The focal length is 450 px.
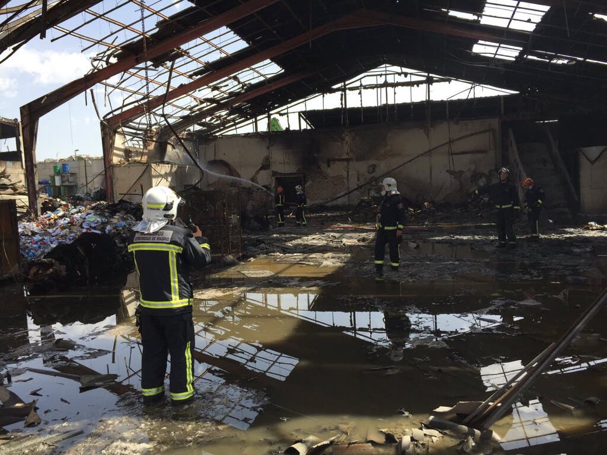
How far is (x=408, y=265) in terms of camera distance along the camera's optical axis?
30.4 feet

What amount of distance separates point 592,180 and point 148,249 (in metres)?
17.4

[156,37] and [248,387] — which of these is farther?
[156,37]

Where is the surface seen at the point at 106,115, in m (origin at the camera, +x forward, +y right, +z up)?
(17.22, -7.59, 4.30)

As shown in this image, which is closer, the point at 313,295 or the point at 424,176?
the point at 313,295

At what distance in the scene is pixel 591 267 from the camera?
8430 millimetres

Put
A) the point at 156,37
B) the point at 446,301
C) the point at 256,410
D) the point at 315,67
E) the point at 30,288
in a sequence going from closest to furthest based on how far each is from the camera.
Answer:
the point at 256,410 → the point at 446,301 → the point at 30,288 → the point at 156,37 → the point at 315,67

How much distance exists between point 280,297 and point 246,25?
1009 cm

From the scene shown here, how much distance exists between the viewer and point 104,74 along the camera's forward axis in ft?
44.8

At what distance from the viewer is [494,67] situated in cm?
1628

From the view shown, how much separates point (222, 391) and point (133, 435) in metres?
0.87

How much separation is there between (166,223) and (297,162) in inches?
815

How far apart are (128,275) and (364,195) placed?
15615mm

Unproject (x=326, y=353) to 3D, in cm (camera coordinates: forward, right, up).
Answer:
(474, 24, -134)

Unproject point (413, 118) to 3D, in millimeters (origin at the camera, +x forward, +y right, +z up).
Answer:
(23125, 5684, 5623)

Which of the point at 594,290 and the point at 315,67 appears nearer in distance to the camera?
the point at 594,290

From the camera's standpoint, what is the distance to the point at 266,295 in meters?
7.36

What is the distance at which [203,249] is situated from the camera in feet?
12.5

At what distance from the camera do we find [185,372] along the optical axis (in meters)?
3.65

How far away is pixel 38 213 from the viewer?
14148 mm

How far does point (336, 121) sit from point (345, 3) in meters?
9.81

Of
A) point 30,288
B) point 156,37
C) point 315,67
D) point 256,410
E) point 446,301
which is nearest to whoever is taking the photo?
point 256,410

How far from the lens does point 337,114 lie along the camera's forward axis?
23625mm
